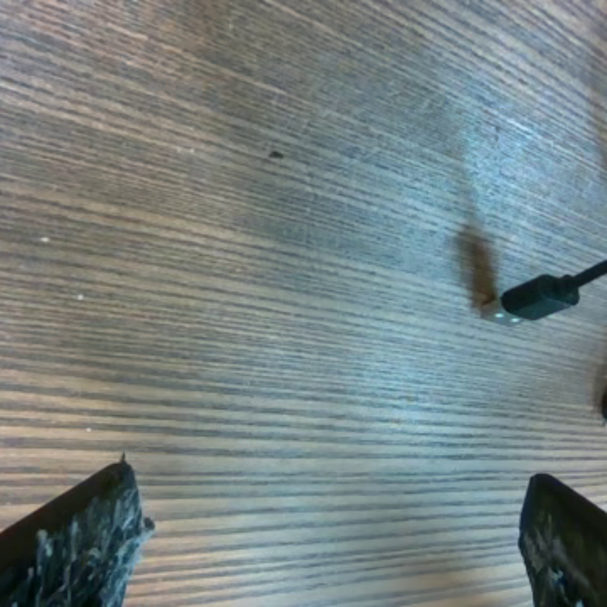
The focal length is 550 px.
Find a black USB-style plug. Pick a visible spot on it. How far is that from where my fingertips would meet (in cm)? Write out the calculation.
Where the fingertips would meet: at (333, 499), depth ≈ 9.5 cm
Black USB-style plug: at (545, 295), depth ≈ 16.4 cm
Ahead = object depth - fingertip depth = 16.4 - 9.5 = 6.9 cm
Right of the fingertips ≈ 6.3 cm
Down from the fingertips ≈ -3.7 cm
Straight-line distance = sqrt(ahead^2 + right^2 + down^2) = sqrt(6.9^2 + 6.3^2 + (-3.7)^2) = 10.0 cm
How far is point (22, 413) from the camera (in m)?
0.130
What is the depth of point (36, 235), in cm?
11.1
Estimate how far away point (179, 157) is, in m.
0.114
